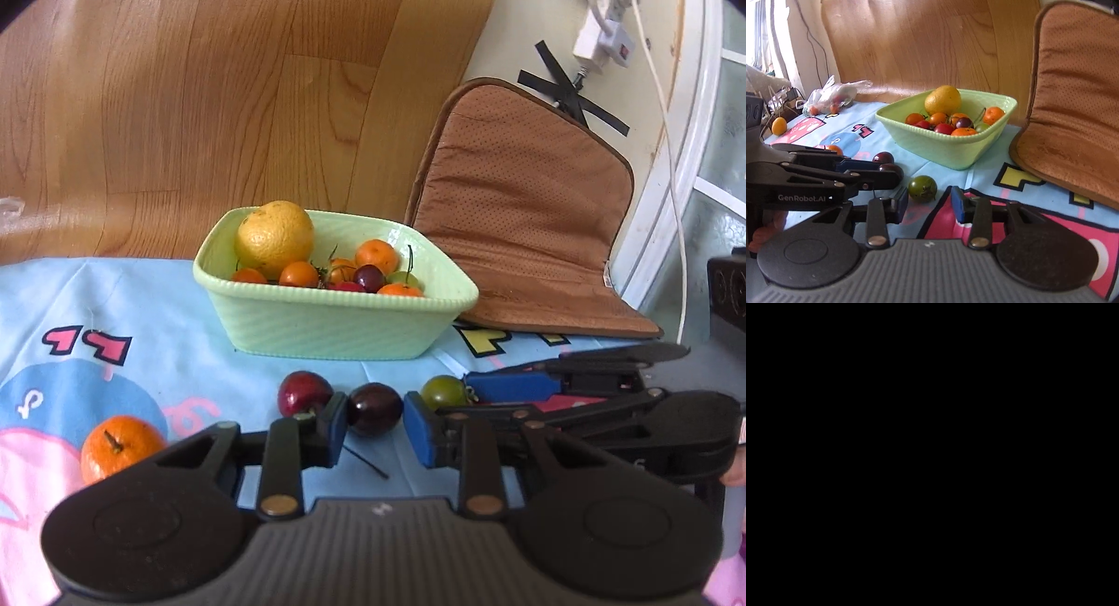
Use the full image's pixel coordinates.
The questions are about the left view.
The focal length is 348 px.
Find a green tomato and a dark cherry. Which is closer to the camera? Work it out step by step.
Green tomato: pixel (443, 391), depth ≈ 17.4 cm
Dark cherry: pixel (375, 409), depth ≈ 14.7 cm
Comparison: 14.7 < 17.4
Closer to the camera: dark cherry
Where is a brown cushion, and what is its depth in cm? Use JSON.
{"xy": [521, 210], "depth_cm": 39.5}
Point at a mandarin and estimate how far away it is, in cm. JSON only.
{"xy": [118, 447], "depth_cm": 9.2}
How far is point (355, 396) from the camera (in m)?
0.15
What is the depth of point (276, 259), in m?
0.24
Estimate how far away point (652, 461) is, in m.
0.09
